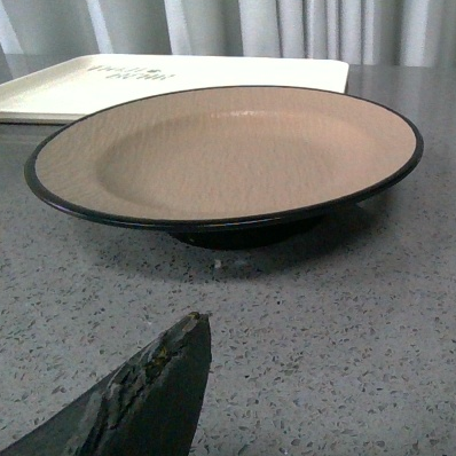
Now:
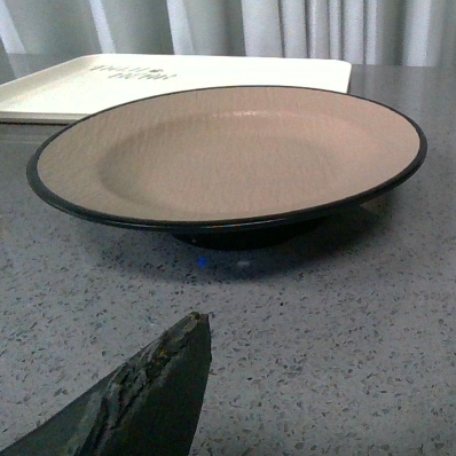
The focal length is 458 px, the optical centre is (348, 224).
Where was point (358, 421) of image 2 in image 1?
[353, 417]
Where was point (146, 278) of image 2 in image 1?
[143, 278]
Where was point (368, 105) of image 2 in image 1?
[365, 106]
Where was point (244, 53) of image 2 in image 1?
[242, 53]
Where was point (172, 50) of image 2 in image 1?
[170, 51]
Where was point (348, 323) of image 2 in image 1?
[345, 321]
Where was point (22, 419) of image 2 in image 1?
[20, 417]
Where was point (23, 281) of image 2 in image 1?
[21, 280]
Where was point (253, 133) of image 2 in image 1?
[251, 133]
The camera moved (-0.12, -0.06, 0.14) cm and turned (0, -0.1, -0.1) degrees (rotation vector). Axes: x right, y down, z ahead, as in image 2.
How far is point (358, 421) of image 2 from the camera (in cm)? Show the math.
Same point in image 1: (353, 417)
Lens distortion: small
With the camera's turn undone = (353, 417) rotated by (0, 0.1, 0.1) degrees = (353, 417)
Disparity in x = 353 − 358 = -5 px, too small to triangulate
Depth by eye ≈ 16.2 cm
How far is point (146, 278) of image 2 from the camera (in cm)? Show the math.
Same point in image 1: (143, 278)
Lens distortion: small
With the camera's turn undone = (143, 278) rotated by (0, 0.1, 0.1) degrees = (144, 278)
Disparity in x = 144 − 146 = -2 px, too small to triangulate
Depth by eye ≈ 23.1 cm
